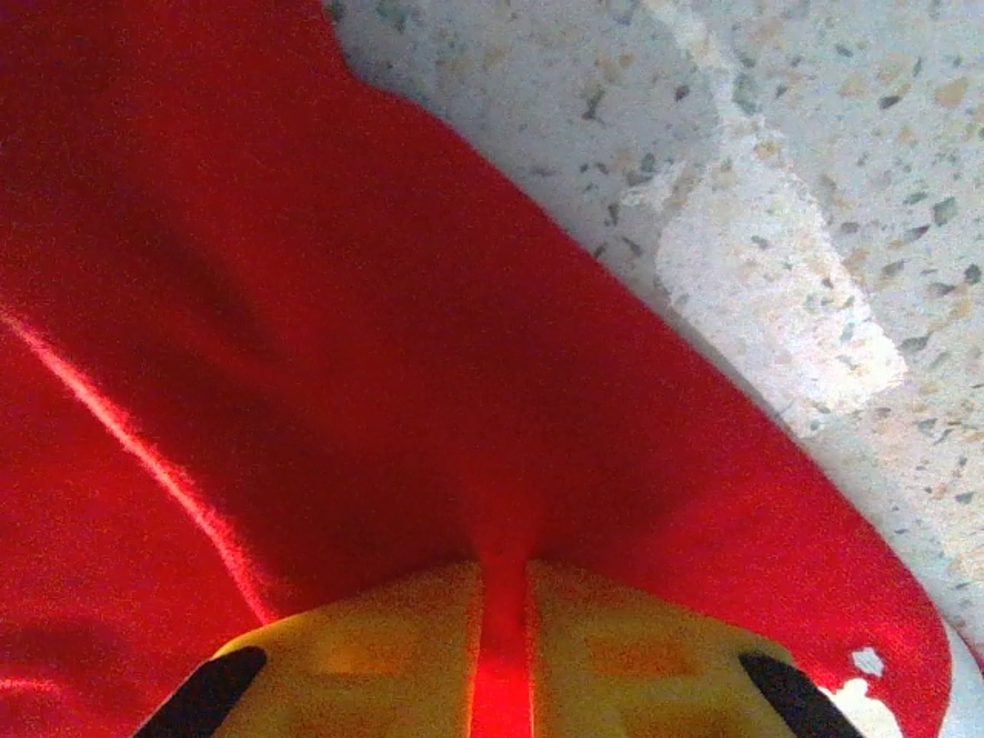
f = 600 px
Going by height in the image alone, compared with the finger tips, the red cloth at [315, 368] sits higher.
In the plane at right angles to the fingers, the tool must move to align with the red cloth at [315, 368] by 23 mm to the left and 40 mm up.
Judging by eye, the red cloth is 73 mm from the camera.
